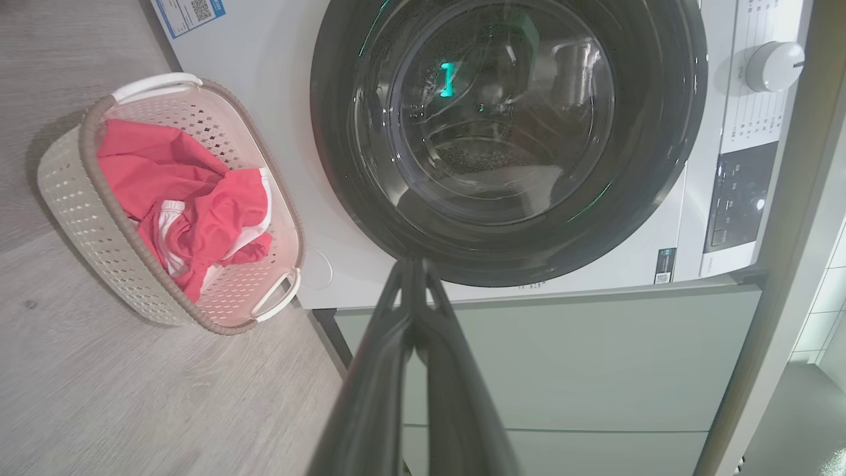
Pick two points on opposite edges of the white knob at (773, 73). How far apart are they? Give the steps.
Actual size ≈ 5.8 cm
Endpoints: (773, 41), (773, 92)
Size in the image = 92 − 41 = 51 px
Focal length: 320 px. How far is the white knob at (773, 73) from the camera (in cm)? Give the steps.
Distance = focal length × actual size / size in the image = 320 × 5.8 / 51 = 36.4 cm
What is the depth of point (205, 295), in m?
0.502
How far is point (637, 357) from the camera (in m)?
0.632
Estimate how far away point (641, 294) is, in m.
0.566
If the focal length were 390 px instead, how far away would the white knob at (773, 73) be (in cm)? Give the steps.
Distance = focal length × actual size / size in the image = 390 × 5.8 / 51 = 44.4 cm
